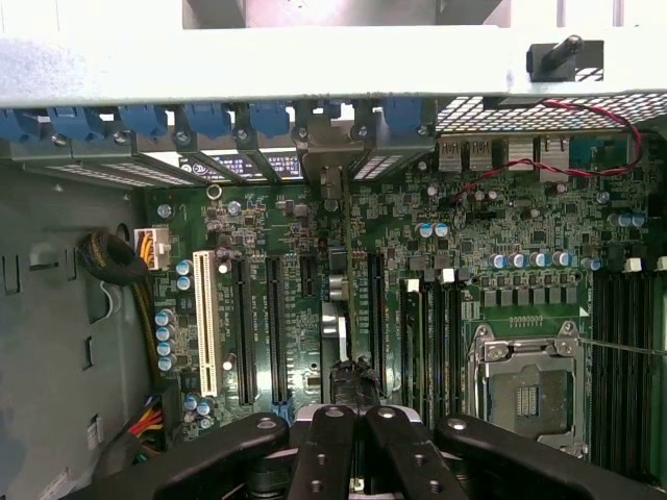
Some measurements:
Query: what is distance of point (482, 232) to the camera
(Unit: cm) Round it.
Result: 25 centimetres.
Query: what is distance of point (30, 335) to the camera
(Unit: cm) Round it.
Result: 15 centimetres.
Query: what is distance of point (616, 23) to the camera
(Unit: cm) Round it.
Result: 27 centimetres.
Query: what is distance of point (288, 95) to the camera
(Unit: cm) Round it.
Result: 10 centimetres.
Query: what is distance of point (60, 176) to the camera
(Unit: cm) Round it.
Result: 17 centimetres.
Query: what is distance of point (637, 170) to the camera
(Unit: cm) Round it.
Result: 26 centimetres.
